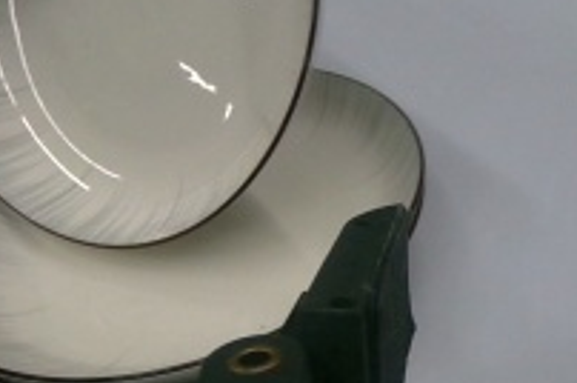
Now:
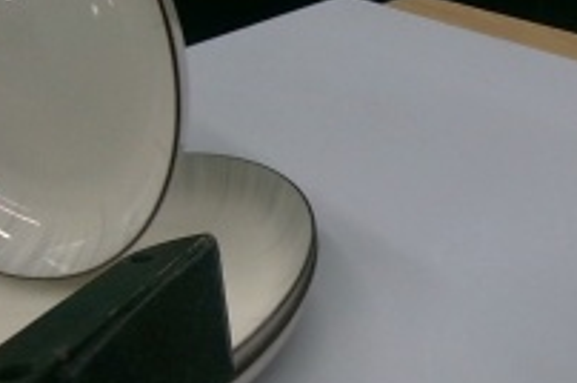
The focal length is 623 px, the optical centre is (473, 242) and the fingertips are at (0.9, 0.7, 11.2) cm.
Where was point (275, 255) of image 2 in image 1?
[376, 185]
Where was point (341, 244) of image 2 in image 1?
[442, 176]
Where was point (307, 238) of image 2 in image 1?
[414, 171]
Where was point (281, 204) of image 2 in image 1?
[384, 130]
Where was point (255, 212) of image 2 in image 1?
[354, 137]
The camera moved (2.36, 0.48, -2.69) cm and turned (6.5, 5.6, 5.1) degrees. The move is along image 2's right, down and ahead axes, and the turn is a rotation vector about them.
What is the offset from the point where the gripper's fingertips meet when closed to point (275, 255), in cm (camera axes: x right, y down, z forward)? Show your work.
In image 1: (376, 185)
Lens distortion: small
Without the rotation = (376, 185) rotated by (-6.5, -5.6, -5.1) degrees = (311, 267)
Disparity in x = 311 - 275 = 36 px
Pixels from centre = 311 - 473 = -162 px
Depth = (focal length · move right - pixels from centre · move ahead) / disparity = (623 · 2.36 - (-162) · (-2.69)) / 36 = (1470.28 - 435.78) / 36 = 1034.5 / 36 = 28.7 cm
Right of the camera = (x - centre x) · depth / focal length = (275 - 473) · 28.7 / 623 = -9.1 cm
Down from the camera = (y - centre y) · depth / focal length = (255 - 242) · 28.7 / 623 = 0.6 cm
Offset = (right, down, depth) - fingertips = (-9.1, 0.6, 28.7) - (0.9, 0.7, 11.2) = (-10.0, -0.1, 17.5) cm
Between the fingers? no
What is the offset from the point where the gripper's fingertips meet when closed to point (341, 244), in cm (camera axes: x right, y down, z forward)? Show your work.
In image 1: (442, 176)
Lens distortion: small
Without the rotation = (442, 176) rotated by (-6.5, -5.6, -5.1) degrees = (378, 252)
Disparity in x = 378 - 341 = 37 px
Pixels from centre = 378 - 473 = -95 px
Depth = (focal length · move right - pixels from centre · move ahead) / disparity = (623 · 2.36 - (-95) · (-2.69)) / 37 = (1470.28 - 255.55) / 37 = 1214.73 / 37 = 32.8 cm
Right of the camera = (x - centre x) · depth / focal length = (341 - 473) · 32.8 / 623 = -6.9 cm
Down from the camera = (y - centre y) · depth / focal length = (244 - 242) · 32.8 / 623 = 0.1 cm
Offset = (right, down, depth) - fingertips = (-6.9, 0.1, 32.8) - (0.9, 0.7, 11.2) = (-7.8, -0.6, 21.6) cm
Between the fingers? no
